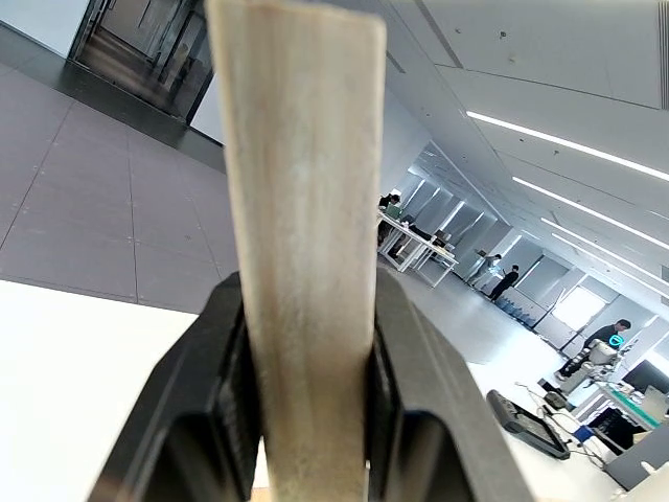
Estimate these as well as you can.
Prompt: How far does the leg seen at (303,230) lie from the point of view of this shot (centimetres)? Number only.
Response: 5.6

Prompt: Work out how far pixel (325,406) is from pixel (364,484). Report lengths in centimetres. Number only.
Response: 2.5

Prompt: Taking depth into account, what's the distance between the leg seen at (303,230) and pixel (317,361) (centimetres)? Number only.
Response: 2.6

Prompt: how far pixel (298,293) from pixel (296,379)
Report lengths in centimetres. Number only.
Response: 1.8

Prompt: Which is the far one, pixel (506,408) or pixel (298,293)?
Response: pixel (506,408)

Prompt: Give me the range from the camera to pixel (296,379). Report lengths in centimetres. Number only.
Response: 6.4

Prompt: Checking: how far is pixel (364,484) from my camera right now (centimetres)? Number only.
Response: 7.3

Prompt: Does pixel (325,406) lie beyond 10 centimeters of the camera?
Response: No.

